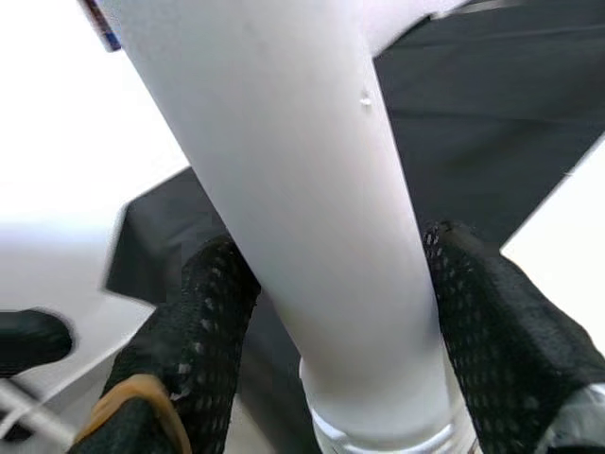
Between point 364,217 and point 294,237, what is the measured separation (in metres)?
0.013

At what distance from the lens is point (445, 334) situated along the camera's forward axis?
78mm

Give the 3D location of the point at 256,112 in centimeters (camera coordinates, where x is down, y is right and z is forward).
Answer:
(-1.6, -0.7, 5.7)

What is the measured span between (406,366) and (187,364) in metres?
0.050

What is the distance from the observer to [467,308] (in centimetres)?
6.9

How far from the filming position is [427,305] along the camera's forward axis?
82 mm

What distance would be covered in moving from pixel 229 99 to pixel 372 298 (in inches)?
1.77

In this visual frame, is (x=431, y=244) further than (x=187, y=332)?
Yes

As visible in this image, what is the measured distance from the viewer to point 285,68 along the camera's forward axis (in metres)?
0.055

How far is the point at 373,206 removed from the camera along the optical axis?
6.7 cm

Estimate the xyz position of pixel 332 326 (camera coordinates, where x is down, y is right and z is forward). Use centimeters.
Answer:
(2.2, 0.6, 7.8)

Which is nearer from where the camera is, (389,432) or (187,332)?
(187,332)

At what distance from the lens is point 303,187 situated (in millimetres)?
62

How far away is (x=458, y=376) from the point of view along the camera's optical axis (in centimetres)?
7.4

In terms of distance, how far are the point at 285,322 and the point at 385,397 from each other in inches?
1.18

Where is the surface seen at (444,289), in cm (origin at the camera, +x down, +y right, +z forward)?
(1.4, 3.0, 7.8)

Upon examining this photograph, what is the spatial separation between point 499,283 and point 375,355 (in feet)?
0.102

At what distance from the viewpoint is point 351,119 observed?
61mm

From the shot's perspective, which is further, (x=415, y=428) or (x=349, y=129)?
(x=415, y=428)

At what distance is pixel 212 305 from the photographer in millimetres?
66
